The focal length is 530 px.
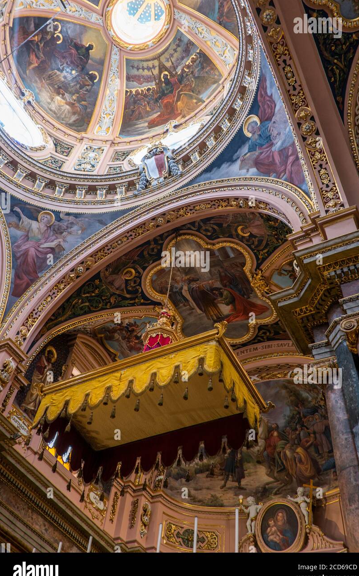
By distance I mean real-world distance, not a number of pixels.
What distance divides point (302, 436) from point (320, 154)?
20.4 feet

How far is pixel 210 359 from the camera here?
5.54 metres

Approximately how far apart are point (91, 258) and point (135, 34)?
698 centimetres

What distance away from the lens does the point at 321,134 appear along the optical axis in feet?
21.9

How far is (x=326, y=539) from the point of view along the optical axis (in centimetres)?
916

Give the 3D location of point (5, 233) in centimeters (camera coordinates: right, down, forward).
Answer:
(-316, -99, 957)

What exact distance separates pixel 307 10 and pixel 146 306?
5.73m

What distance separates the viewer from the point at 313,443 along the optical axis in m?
10.5

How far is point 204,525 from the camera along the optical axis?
10703mm

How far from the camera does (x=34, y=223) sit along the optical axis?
988cm

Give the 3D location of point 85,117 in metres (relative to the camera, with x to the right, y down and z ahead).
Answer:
(-2.31, -4.21, 12.95)

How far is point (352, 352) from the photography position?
505cm

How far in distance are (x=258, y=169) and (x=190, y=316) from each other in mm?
3281

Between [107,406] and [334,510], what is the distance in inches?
221

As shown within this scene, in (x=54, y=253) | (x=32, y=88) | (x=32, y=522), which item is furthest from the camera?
(x=32, y=88)

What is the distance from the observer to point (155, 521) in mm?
10461

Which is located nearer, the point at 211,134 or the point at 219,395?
the point at 219,395

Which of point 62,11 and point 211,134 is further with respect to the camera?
point 62,11

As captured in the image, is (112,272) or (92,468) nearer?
(92,468)

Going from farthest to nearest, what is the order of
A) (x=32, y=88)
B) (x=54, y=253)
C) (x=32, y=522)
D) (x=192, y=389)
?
(x=32, y=88)
(x=54, y=253)
(x=32, y=522)
(x=192, y=389)

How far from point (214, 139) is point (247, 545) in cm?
748

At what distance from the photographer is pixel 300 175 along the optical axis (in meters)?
7.66

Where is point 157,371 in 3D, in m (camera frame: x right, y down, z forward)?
(-0.24, 0.92, 5.78)
